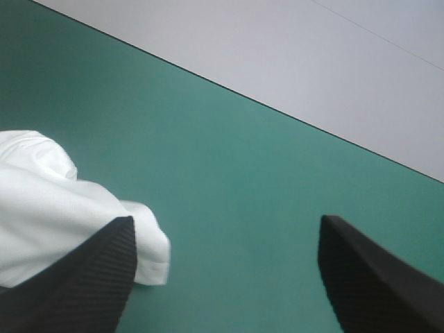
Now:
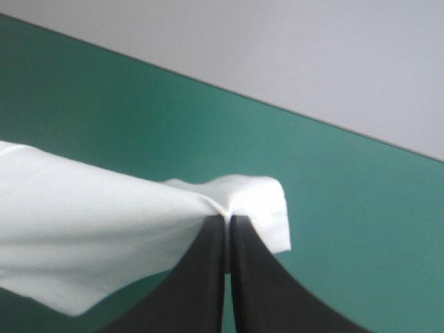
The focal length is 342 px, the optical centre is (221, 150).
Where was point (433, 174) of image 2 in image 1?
[349, 161]
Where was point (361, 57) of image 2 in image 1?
[287, 50]
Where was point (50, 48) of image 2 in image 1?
out of view
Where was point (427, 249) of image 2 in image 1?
hidden
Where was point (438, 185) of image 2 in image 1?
[353, 171]
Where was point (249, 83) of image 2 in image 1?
[185, 59]
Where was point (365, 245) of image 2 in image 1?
[301, 227]
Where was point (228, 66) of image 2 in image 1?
[162, 37]
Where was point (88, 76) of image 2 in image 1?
out of view
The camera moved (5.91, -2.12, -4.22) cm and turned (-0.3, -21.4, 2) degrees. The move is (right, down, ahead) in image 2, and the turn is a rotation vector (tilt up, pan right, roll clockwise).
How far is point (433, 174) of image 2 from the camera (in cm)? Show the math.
In image 1: (349, 161)
Lens distortion: small
With the camera's turn undone = (349, 161) rotated by (0.3, 21.4, -2) degrees = (528, 154)
Disparity in x = 528 − 433 = 95 px
Pixels from centre = 528 − 221 = 307 px
Depth = (focal length × move right − pixels from centre × move ahead) / disparity = (342 × 5.91 − 307 × (-4.22)) / 95 = (2021.22 − (-1295.54)) / 95 = 3316.76 / 95 = 34.9 cm
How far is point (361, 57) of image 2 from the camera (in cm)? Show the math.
In image 1: (287, 50)
Lens distortion: small
With the camera's turn undone = (287, 50) rotated by (0.3, 21.4, -2) degrees = (433, 27)
Disparity in x = 433 − 361 = 72 px
Pixels from centre = 433 − 221 = 212 px
Depth = (focal length × move right − pixels from centre × move ahead) / disparity = (342 × 5.91 − 212 × (-4.22)) / 72 = (2021.22 − (-894.64)) / 72 = 2915.86 / 72 = 40.5 cm
